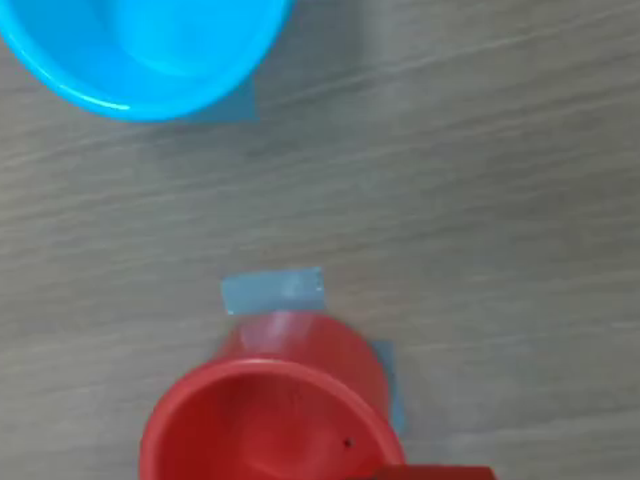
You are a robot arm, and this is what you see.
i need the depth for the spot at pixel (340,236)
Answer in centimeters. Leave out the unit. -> 33.5
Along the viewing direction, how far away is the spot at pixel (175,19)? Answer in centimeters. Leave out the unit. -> 31.5
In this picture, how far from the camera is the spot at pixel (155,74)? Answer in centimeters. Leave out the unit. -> 31.5
